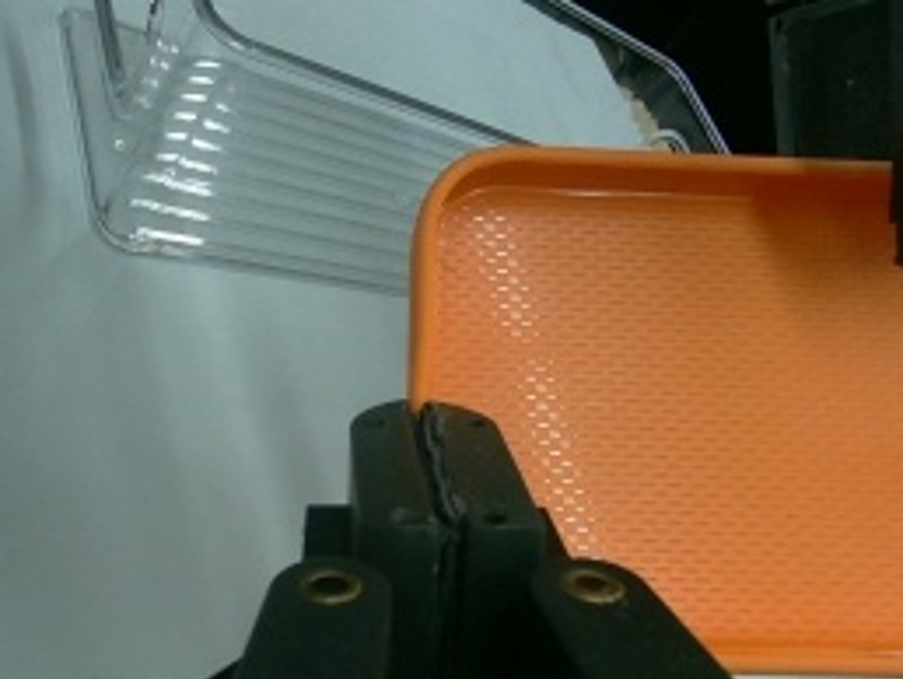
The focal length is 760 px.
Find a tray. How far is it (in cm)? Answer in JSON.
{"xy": [792, 411], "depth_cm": 9.8}
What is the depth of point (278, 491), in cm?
20.1
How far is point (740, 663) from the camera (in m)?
0.091
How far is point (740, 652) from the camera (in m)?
0.092
